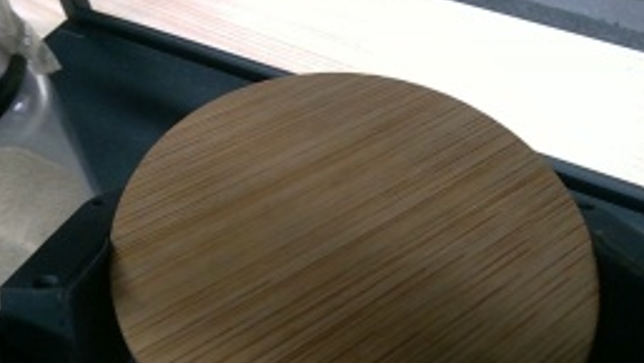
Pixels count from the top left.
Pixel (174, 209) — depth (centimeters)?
Somewhere near 8 centimeters.
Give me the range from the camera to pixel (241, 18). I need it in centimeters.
The depth is 29 centimeters.
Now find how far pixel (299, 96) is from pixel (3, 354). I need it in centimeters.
~6 centimeters
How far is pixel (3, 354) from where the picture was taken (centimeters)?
Pixel (3, 354) sits about 6 centimeters away.
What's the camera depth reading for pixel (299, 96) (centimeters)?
It's roughly 10 centimeters from the lens.
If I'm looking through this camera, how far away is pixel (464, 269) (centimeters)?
Depth: 8 centimeters.
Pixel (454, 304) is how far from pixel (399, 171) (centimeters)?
I'd say 2 centimeters.
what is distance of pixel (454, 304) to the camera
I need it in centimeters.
7 centimeters from the camera.
